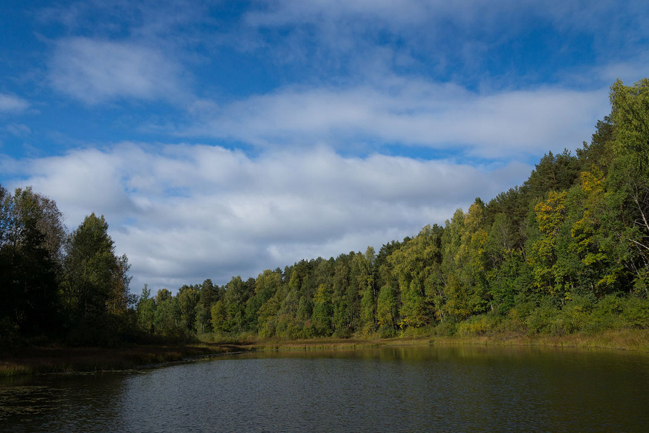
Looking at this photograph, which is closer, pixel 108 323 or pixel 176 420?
pixel 176 420

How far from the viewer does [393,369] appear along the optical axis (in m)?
47.4

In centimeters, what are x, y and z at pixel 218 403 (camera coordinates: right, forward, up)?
(-834, 3048, -1466)

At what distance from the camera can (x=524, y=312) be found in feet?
251

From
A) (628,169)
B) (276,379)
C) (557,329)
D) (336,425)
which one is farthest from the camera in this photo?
(557,329)

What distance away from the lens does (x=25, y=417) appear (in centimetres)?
2452

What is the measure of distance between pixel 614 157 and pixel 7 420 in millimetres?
76834

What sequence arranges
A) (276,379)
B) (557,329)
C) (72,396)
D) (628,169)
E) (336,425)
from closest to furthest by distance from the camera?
(336,425) → (72,396) → (276,379) → (628,169) → (557,329)

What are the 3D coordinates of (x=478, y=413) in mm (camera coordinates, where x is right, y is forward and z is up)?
(9327, 23547, -11916)

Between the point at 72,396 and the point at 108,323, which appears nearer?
the point at 72,396

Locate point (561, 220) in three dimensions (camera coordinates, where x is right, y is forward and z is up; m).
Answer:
(44.64, 73.12, -0.66)

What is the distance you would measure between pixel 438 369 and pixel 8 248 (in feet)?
201

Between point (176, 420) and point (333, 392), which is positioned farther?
point (333, 392)

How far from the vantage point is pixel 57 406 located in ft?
91.0

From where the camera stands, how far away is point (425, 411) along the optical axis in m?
24.7

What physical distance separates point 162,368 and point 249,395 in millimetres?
30209

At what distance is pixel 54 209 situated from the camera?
71.1 meters

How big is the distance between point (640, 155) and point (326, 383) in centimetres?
5078

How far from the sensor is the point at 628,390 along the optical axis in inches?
1029

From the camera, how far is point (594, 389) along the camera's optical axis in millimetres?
27188

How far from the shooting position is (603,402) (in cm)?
2361

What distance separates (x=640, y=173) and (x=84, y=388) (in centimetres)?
7110

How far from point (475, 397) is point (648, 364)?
20649 millimetres
